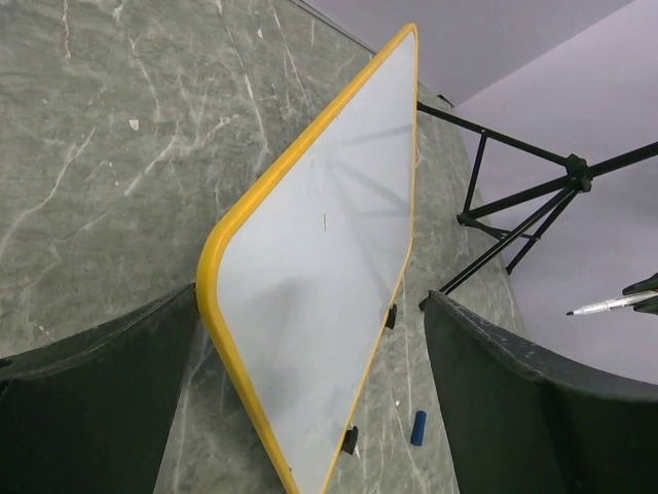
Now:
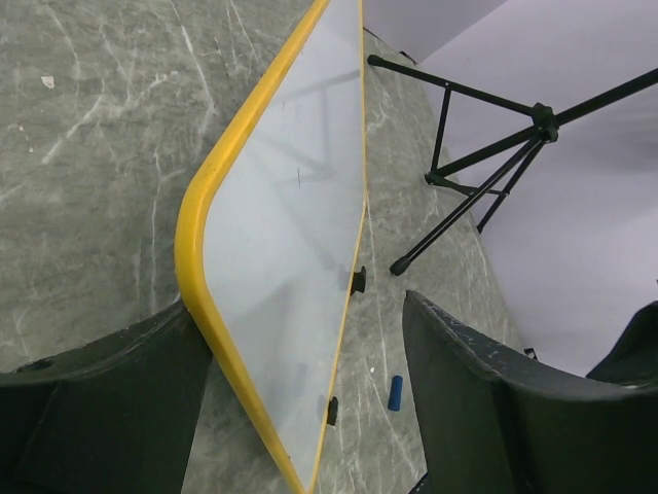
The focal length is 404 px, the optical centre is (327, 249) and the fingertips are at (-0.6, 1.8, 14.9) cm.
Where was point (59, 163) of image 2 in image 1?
[137, 195]
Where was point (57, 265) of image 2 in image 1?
[129, 285]
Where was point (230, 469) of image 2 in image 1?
[262, 486]
